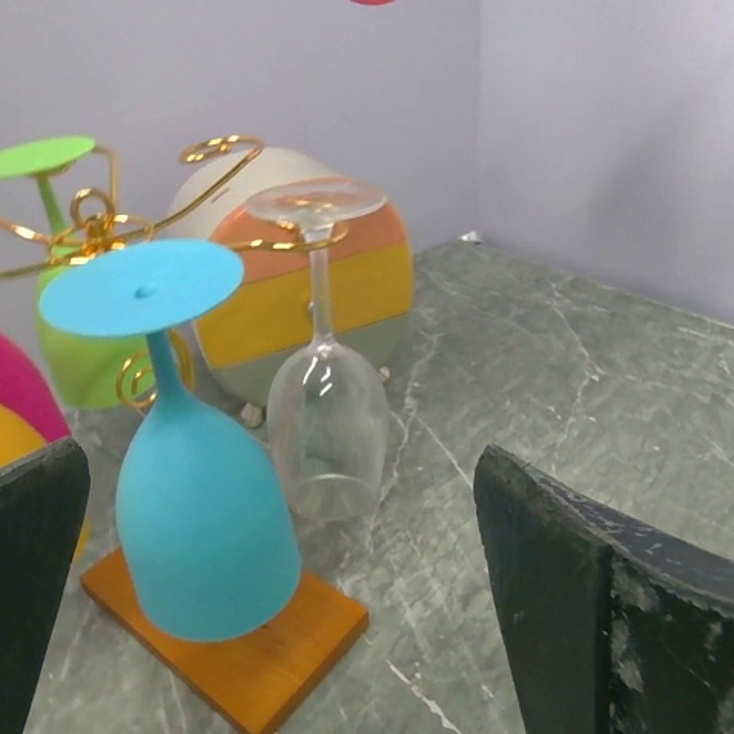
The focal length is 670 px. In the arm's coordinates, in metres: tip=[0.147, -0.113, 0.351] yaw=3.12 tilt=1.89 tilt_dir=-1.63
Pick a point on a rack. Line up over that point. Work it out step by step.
Rack: at (94, 231)
Going straight down, the gripper lands: below the image
Offset right in the image ≈ -0.107 m
Offset up in the image ≈ 0.210 m
Image right, in the arm's axes = (cos(yaw), sin(yaw)) = (cos(3.12), sin(3.12)) = (-1.000, 0.022)
Image up, in the arm's axes = (-sin(yaw), cos(yaw)) = (-0.022, -1.000)
Move = offset right · image right + offset up · image up = -0.107 · (-1.000, 0.022) + 0.210 · (-0.022, -1.000) = (0.102, -0.212) m
Goal = tip + move = (0.147, -0.113) + (0.102, -0.212) = (0.249, -0.325) m
Distance to move = √(0.102² + (-0.212)²) = 0.235 m
Already lined up (within 0.02 m)? 0.235 ≥ 0.02, so no
